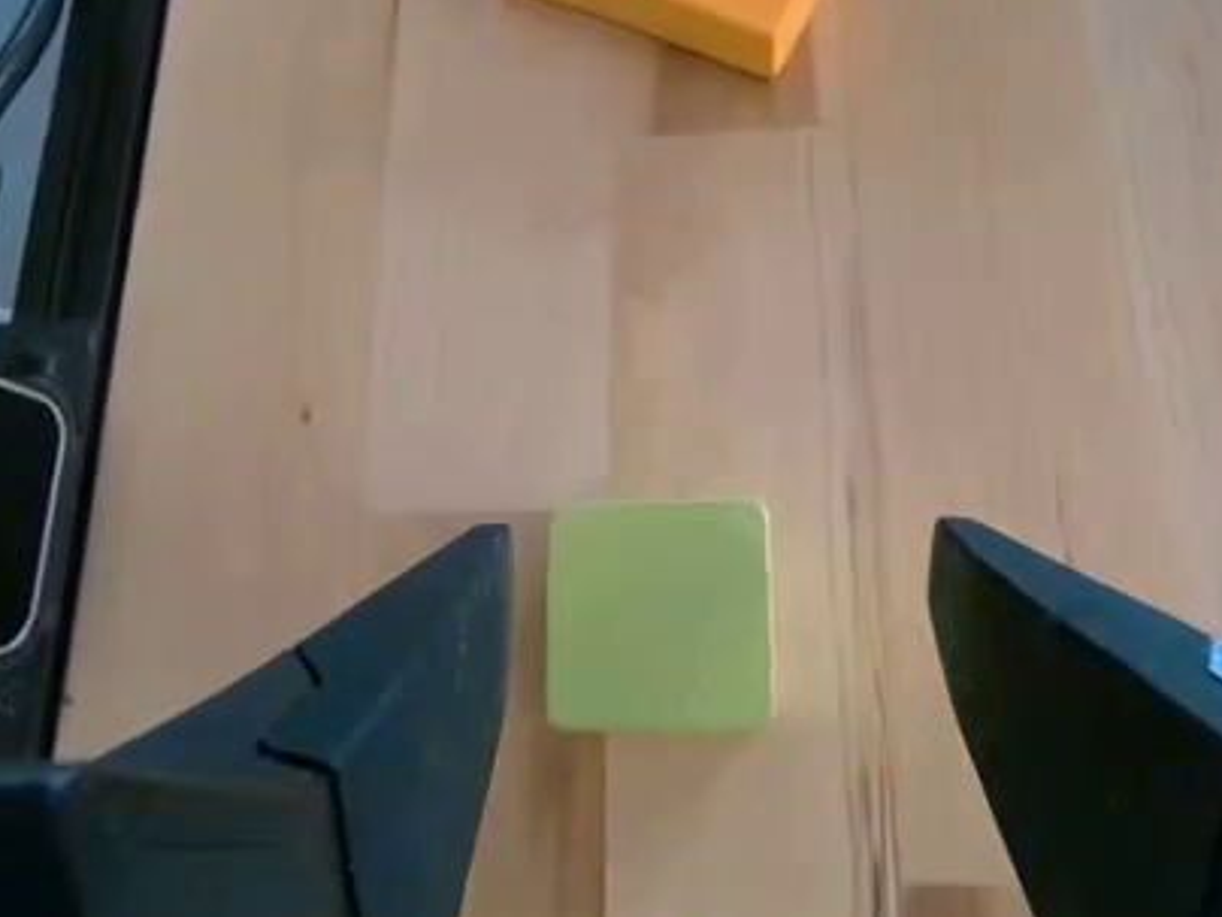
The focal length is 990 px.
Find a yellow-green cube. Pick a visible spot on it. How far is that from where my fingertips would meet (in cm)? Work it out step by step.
Where the fingertips would meet: pixel (731, 559), depth ≈ 10.9 cm
Yellow-green cube: pixel (660, 615), depth ≈ 13.1 cm
Ahead = object depth − fingertip depth = 13.1 − 10.9 = 2.2 cm
Right of the fingertips ≈ -0.7 cm
Down from the fingertips ≈ 1.1 cm
Distance = √(ahead² + right² + down²) = √(2.2² + (-0.7)² + 1.1²) = 2.6 cm
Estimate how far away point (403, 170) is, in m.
0.19
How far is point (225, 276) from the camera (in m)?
0.19
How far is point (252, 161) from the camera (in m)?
0.20
